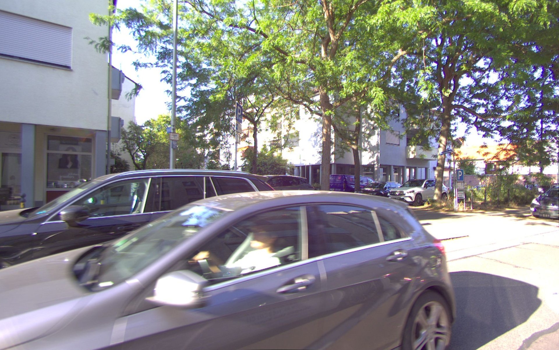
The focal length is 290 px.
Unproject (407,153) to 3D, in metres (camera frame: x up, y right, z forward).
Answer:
(2.23, 12.58, 28.71)

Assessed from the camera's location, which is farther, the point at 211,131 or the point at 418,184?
the point at 418,184

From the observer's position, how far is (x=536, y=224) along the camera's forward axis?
1036 cm

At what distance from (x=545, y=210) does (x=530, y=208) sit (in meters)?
0.54

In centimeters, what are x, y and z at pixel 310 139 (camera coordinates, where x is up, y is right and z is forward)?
(364, 288, 2869)

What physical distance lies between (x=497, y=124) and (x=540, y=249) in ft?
50.2

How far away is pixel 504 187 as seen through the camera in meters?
22.0

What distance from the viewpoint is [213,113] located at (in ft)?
35.0

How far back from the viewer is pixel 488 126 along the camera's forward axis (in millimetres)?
18300

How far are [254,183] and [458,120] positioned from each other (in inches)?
847

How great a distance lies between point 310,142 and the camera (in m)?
28.7

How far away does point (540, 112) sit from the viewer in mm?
15219

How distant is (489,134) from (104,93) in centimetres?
1923

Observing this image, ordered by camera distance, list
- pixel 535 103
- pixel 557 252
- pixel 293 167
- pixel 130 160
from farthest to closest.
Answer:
1. pixel 293 167
2. pixel 130 160
3. pixel 535 103
4. pixel 557 252

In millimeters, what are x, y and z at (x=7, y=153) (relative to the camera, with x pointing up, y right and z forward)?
(976, -11729, 12266)

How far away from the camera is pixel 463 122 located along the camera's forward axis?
19472 mm

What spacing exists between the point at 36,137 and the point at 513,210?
21170 mm

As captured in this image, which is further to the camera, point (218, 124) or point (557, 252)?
point (218, 124)

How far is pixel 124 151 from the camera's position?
2615cm

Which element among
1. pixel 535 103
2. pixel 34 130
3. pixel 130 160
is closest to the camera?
pixel 34 130

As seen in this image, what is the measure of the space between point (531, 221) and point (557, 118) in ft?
31.7

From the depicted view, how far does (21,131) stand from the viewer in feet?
29.4

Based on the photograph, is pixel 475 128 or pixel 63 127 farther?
pixel 475 128
